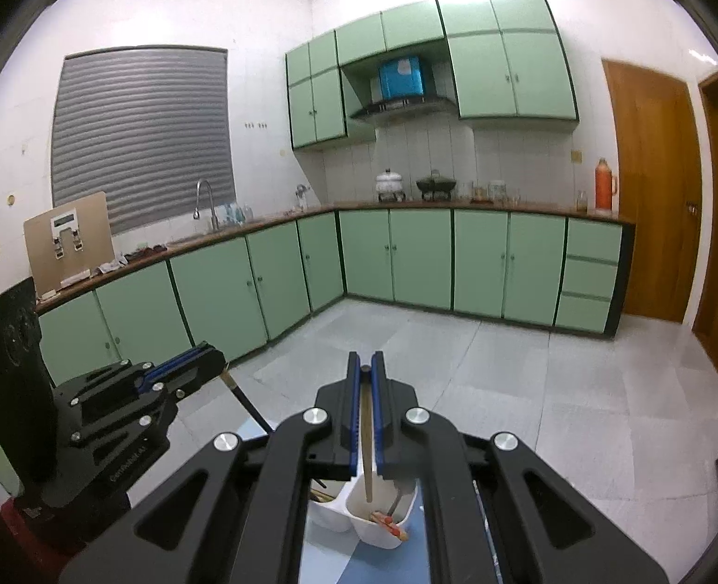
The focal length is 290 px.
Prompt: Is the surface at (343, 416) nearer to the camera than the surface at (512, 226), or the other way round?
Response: Comparing how far the surface at (512, 226) and the surface at (343, 416) are from the camera, the nearer is the surface at (343, 416).

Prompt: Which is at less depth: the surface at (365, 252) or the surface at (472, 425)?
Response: Of the surface at (365, 252) and the surface at (472, 425), the lower depth value goes to the surface at (472, 425).

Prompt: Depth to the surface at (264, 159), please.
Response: In camera coordinates, the surface at (264, 159) has a depth of 2.15 m.

